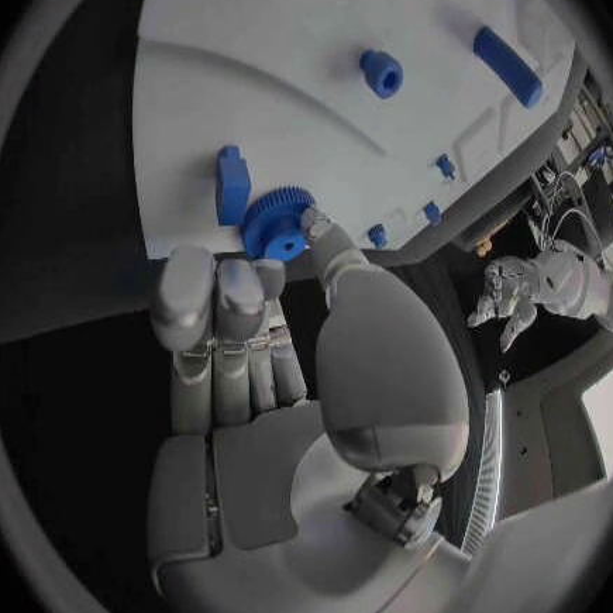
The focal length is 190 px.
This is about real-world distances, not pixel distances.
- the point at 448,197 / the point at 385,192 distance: 16.4cm
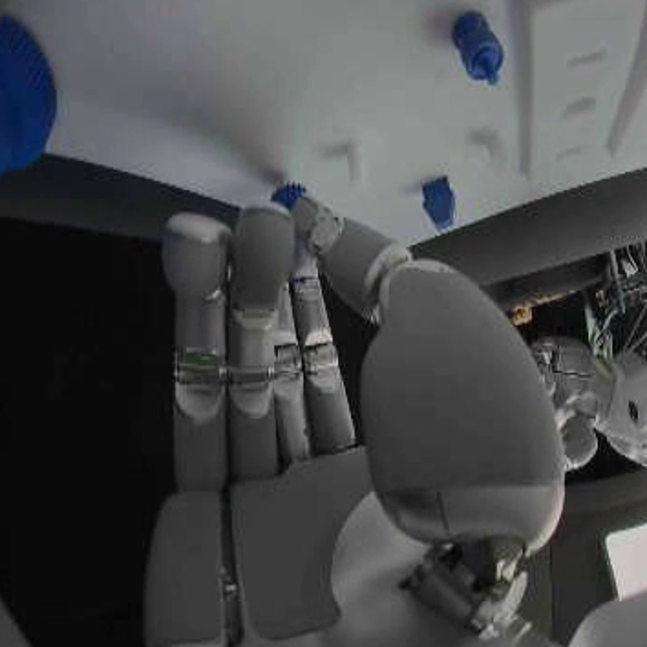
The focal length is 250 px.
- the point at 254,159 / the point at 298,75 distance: 4.6cm
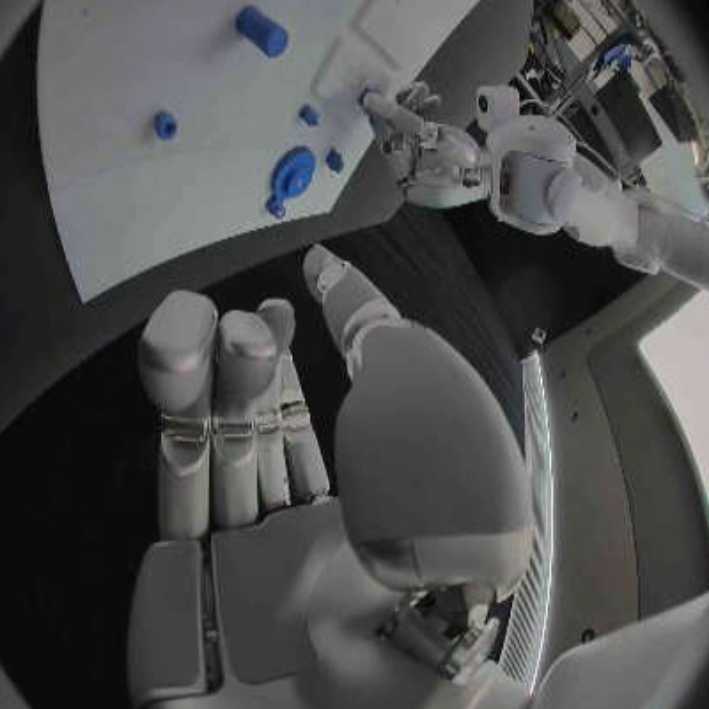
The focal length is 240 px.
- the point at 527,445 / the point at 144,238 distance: 221.6cm
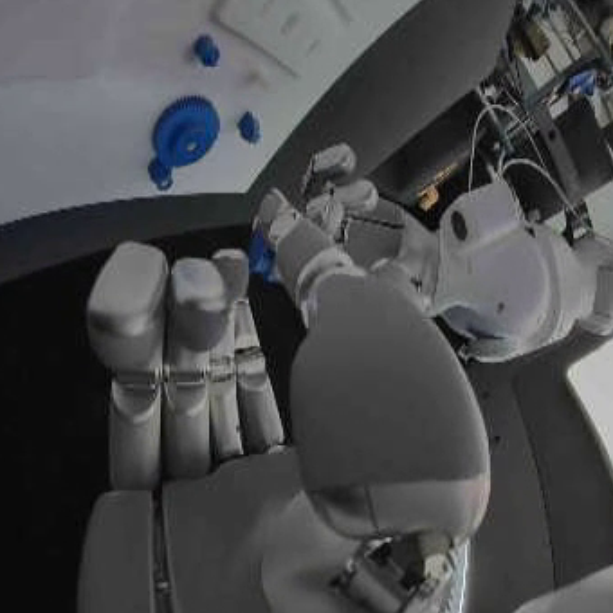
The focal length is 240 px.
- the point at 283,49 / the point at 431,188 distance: 194.1cm
